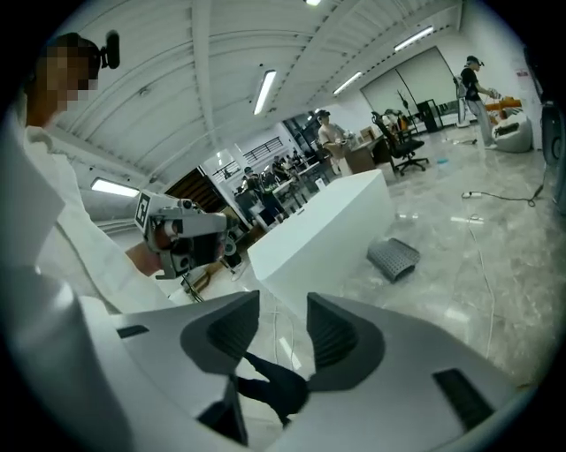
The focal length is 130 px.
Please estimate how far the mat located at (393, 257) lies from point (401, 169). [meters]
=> 2.18 m
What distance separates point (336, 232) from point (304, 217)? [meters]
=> 0.38 m
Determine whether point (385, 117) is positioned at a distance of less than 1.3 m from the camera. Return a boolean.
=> false
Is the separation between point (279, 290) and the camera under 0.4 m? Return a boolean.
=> false
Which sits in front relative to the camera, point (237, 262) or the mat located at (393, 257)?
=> the mat located at (393, 257)
